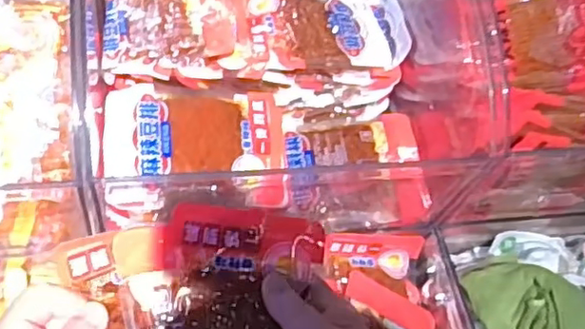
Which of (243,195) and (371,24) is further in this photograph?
(371,24)

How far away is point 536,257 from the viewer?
0.608 metres

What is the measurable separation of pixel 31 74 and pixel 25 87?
0.055ft

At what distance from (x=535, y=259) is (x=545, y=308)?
0.297 ft

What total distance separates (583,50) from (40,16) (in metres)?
0.475

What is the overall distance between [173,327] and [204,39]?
0.286 metres

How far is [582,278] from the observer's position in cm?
62.1

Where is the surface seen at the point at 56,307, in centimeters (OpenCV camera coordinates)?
(-13.3, 8.1, 32.8)

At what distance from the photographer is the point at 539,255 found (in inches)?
24.05

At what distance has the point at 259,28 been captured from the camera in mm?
575

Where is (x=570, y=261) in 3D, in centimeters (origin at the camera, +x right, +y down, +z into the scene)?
(25.0, 8.9, 61.5)

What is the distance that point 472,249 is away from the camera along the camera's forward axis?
637 mm

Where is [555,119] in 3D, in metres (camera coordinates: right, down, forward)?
(0.202, -0.036, 0.520)

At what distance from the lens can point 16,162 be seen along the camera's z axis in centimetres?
45.5

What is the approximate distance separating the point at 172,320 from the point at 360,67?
33.9cm

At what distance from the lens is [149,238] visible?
343 mm

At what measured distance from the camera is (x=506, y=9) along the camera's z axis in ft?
1.793

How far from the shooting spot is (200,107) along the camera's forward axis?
1.620ft

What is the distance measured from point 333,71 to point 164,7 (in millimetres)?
177
